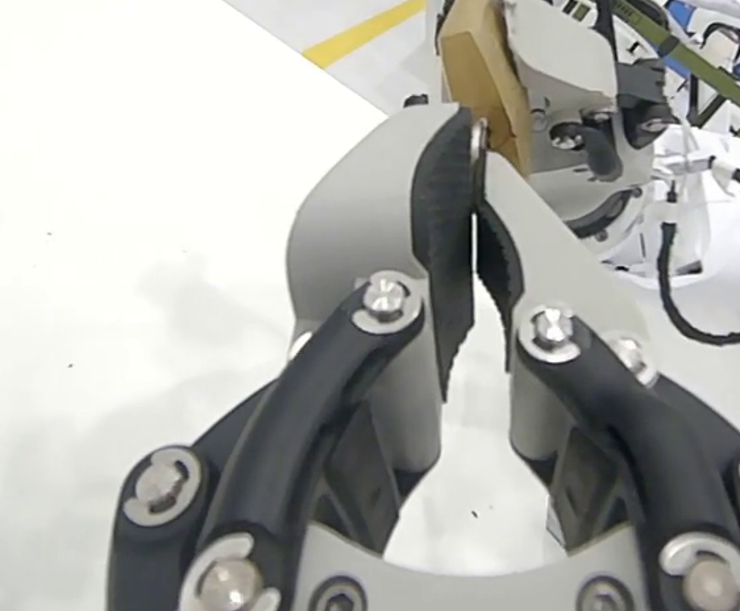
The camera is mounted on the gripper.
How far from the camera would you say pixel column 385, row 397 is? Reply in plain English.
The distance between the lens and pixel column 385, row 397 is 105 millimetres.
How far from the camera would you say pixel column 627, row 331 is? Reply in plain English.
The distance between the lens and pixel column 627, row 331 is 99 millimetres.
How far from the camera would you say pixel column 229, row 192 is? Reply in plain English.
The distance between the lens and pixel column 229, row 192 is 462 millimetres.
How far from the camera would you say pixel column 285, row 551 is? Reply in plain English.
The distance between the lens and pixel column 285, row 551 is 84 millimetres.
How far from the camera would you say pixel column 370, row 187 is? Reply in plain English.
The distance between the lens and pixel column 370, row 187 is 116 millimetres.
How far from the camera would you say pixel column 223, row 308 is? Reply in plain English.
The distance between the lens and pixel column 223, row 308 is 393 millimetres.
